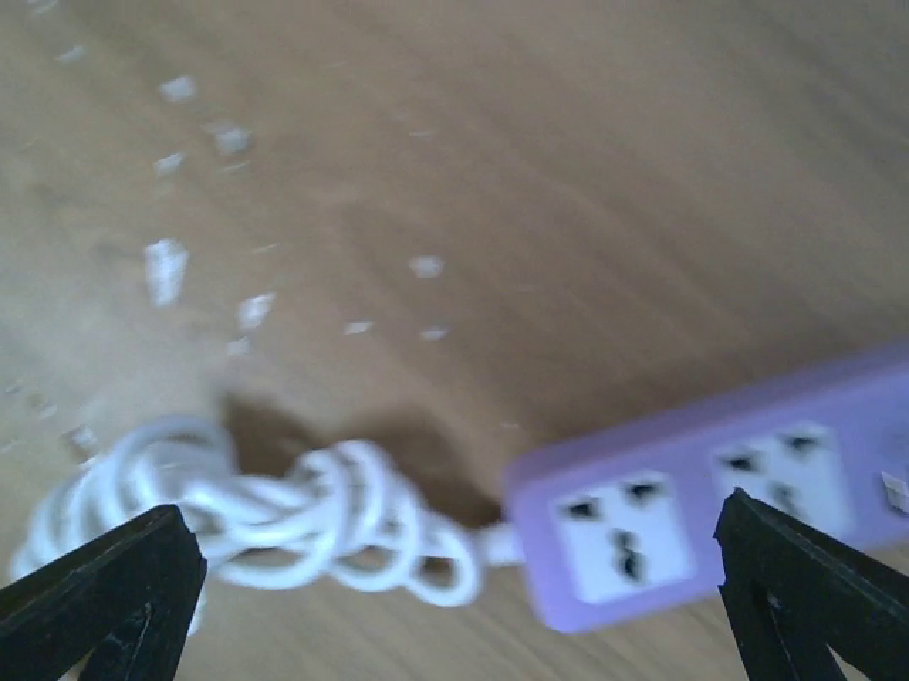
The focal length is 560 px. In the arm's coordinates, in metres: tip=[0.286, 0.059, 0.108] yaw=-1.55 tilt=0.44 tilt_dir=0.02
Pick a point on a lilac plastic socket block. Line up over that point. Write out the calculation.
Lilac plastic socket block: at (614, 510)
Spot straight below the gripper: (459, 431)
Gap right in the picture ~ 0.046 m
Gap up in the picture ~ -0.019 m
Picture right, in the arm's axes = (cos(yaw), sin(yaw)) = (cos(-1.55), sin(-1.55)) = (0.021, -1.000)
Picture up, in the arm's axes = (-sin(yaw), cos(yaw)) = (1.000, 0.021)
Move = gap right * picture right + gap up * picture up = 0.046 * (0.021, -1.000) + (-0.019) * (1.000, 0.021) = (-0.018, -0.046) m
Target = tip + move = (0.286, 0.059) + (-0.018, -0.046) = (0.268, 0.013) m
Distance to move = sqrt((-0.018)**2 + (-0.046)**2) = 0.049 m
Lined up already (within 0.02 m)? 0.049 >= 0.02, so no
